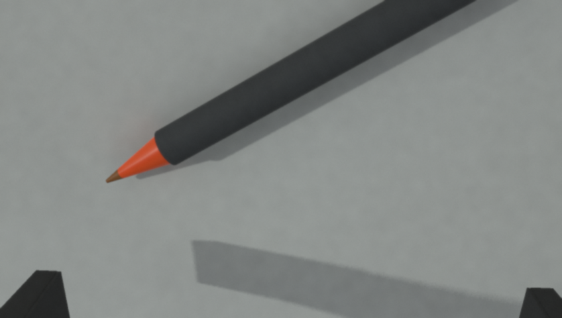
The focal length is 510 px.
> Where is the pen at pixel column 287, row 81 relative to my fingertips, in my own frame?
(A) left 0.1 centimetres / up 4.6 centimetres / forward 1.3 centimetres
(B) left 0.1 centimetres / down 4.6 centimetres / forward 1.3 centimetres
A
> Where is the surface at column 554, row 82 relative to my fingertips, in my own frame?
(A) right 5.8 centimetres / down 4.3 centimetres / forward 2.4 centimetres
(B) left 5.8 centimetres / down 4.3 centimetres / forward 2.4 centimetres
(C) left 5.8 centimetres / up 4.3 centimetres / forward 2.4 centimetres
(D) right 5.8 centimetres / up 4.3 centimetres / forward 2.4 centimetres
D
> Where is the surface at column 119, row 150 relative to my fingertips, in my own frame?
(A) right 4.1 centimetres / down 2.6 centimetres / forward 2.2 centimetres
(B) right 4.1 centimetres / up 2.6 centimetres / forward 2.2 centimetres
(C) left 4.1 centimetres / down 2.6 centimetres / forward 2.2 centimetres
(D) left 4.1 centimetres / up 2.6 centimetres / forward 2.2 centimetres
D
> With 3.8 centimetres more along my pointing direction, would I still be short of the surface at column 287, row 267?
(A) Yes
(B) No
B
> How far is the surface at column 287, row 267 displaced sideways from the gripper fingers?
Left 0.1 centimetres
